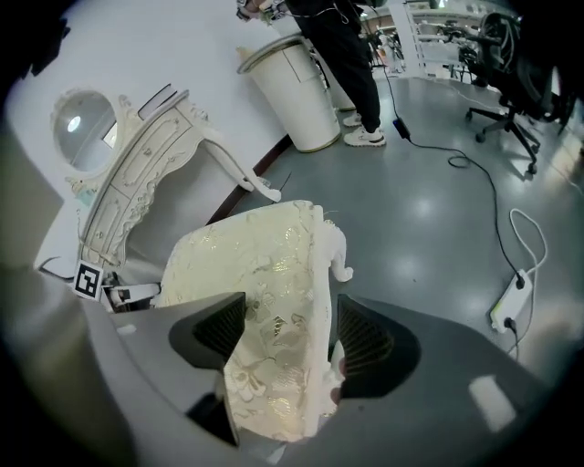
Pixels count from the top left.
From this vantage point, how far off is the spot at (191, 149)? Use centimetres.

In camera coordinates, the spot at (191, 149) has a depth of 45 cm.

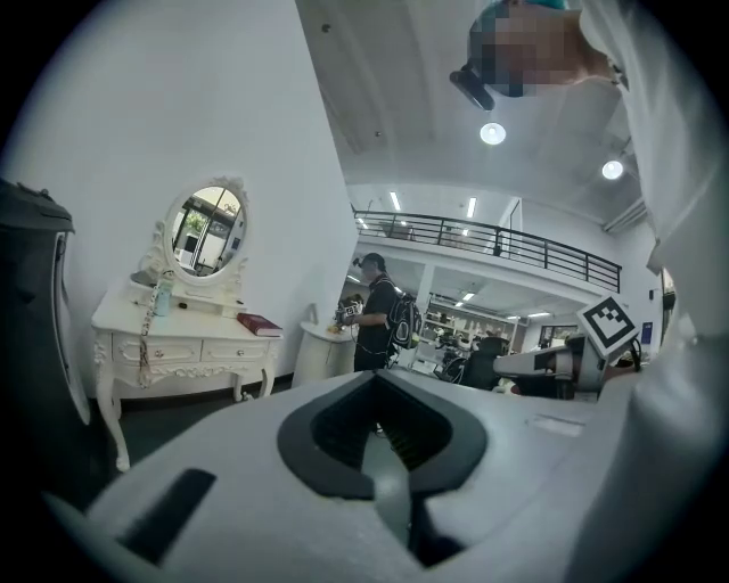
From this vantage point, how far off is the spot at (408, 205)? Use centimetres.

In camera coordinates, the spot at (408, 205) has a depth of 525 cm.

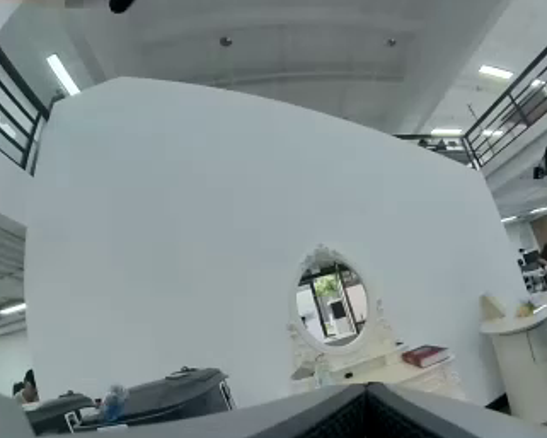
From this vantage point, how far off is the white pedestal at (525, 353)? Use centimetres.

In camera coordinates, the white pedestal at (525, 353) has a depth of 90 cm.

